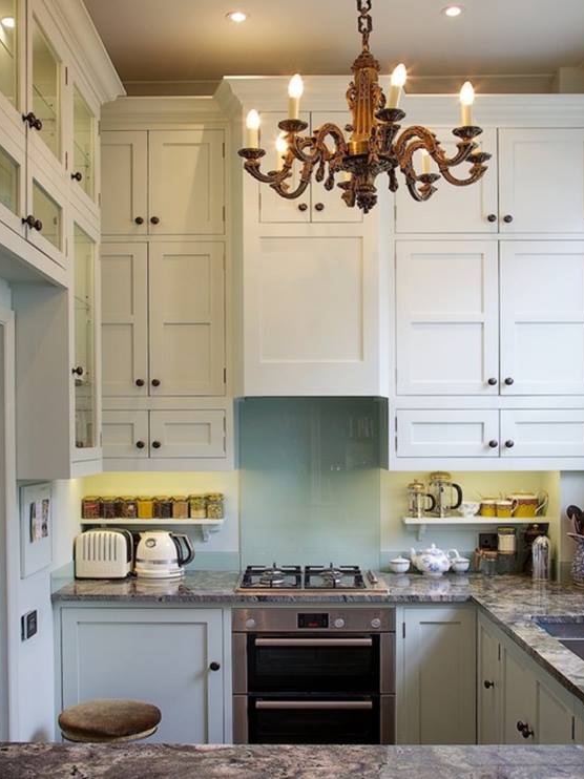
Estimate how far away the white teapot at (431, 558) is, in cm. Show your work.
Edge pixels: (410, 560), (451, 560)
True size ~ 18.2 cm
Apparent size = 451 - 410 = 41 px
Focal length ~ 890 px
Depth = focal length * true size / apparent size = 890 * 18.2 / 41 = 395.1 cm
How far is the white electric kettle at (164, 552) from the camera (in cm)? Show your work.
Edge pixels: (134, 555), (195, 555)
True size ~ 26.5 cm
Apparent size = 195 - 134 = 61 px
Depth = focal length * true size / apparent size = 890 * 26.5 / 61 = 386.6 cm
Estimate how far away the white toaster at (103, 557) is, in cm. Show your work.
Edge pixels: (73, 554), (133, 554)
True size ~ 26.4 cm
Apparent size = 133 - 73 = 60 px
Depth = focal length * true size / apparent size = 890 * 26.4 / 60 = 391.6 cm
